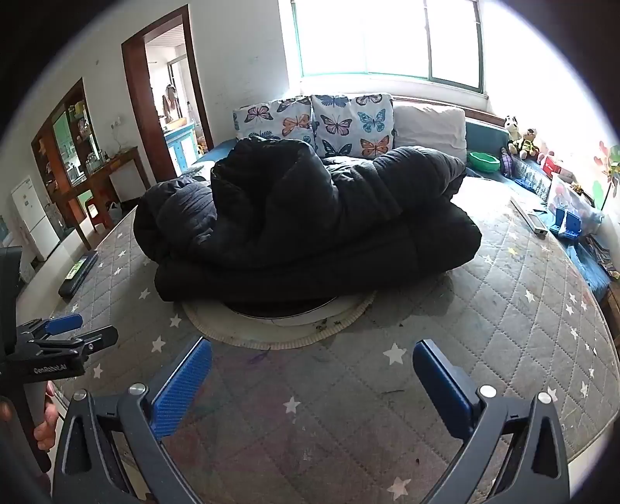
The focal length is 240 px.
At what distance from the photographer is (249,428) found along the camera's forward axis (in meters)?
0.16

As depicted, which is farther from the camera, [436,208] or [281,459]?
[436,208]

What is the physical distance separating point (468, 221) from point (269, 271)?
22.3 cm

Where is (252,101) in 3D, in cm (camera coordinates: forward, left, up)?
(150.6, 46.5, 130.4)

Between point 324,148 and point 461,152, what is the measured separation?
976 mm

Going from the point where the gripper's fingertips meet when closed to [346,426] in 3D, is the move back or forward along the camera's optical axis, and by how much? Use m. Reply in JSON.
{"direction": "forward", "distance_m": 0.028}

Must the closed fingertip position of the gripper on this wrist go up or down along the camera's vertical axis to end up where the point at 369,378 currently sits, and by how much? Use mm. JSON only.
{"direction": "down", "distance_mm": 64}

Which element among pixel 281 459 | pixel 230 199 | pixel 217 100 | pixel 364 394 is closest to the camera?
pixel 281 459

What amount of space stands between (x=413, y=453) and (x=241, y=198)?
27.8 cm

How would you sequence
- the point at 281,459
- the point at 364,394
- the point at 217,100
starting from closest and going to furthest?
the point at 281,459 < the point at 364,394 < the point at 217,100

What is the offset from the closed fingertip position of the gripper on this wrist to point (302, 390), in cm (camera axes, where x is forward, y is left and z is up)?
(5.7, 0.9, -7.3)

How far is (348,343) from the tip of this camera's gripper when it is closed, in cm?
10.4

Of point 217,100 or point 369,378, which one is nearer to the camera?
point 369,378

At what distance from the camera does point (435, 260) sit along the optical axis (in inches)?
8.94

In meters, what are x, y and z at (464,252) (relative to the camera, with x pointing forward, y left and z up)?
(0.221, -0.168, 0.014)

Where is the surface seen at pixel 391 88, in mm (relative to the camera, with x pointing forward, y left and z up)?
(1604, -726, 1600)

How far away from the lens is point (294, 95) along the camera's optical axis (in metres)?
1.50

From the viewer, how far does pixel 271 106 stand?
58.30 inches

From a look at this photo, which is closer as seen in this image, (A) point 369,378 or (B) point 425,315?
(A) point 369,378

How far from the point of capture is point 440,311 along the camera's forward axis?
23.1cm

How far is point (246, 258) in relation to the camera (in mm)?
227

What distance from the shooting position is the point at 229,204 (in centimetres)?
22.6

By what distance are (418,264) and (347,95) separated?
1646 millimetres

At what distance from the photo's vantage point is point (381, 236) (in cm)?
23.0

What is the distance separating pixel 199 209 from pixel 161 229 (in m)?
0.06

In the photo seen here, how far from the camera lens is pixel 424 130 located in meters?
1.28

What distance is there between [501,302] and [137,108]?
257.3 centimetres
